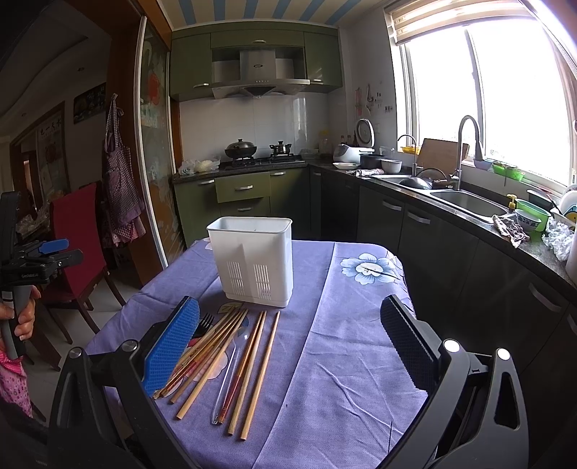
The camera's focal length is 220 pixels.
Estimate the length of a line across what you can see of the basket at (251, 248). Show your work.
Actual size ≈ 16.1 cm
Edge pixels: (249, 217), (249, 301)
Apparent size = 301 - 217 = 84 px
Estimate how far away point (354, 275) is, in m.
0.48
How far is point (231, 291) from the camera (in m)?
0.42
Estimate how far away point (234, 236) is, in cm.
35.5
